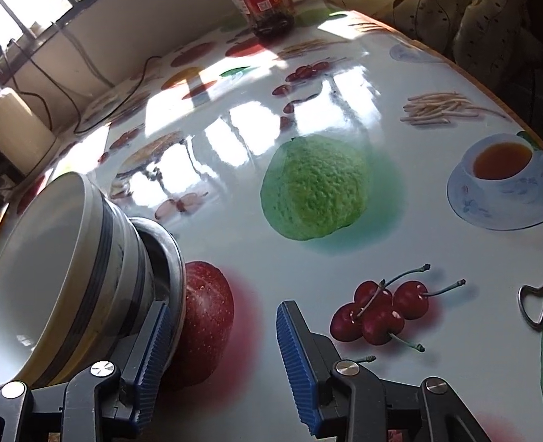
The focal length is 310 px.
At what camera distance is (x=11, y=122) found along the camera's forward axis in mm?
393

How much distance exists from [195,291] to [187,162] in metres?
0.131

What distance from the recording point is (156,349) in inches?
3.39

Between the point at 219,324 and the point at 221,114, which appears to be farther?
the point at 221,114

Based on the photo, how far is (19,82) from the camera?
1.659ft

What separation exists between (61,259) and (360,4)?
580mm

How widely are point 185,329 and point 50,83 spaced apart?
0.721m

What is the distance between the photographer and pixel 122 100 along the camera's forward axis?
482mm

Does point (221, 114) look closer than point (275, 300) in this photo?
No

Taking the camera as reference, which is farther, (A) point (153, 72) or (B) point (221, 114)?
(A) point (153, 72)

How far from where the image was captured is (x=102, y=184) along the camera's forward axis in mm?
306

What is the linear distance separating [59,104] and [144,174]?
543mm

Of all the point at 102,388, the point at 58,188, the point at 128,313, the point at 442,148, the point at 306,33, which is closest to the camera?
the point at 102,388

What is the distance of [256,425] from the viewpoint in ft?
0.389

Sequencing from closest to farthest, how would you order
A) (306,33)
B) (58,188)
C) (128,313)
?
1. (128,313)
2. (58,188)
3. (306,33)

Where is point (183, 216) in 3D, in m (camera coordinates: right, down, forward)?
(-0.065, -0.004, 0.221)

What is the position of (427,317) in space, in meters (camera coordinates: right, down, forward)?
(0.073, 0.042, 0.122)

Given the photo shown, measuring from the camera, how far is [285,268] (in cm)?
16.6

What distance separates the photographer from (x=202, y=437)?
0.120 m

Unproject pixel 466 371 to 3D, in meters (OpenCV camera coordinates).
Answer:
(0.087, 0.061, 0.101)

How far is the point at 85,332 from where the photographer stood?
3.38 inches

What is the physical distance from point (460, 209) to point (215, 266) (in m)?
0.147

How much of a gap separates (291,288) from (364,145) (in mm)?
108
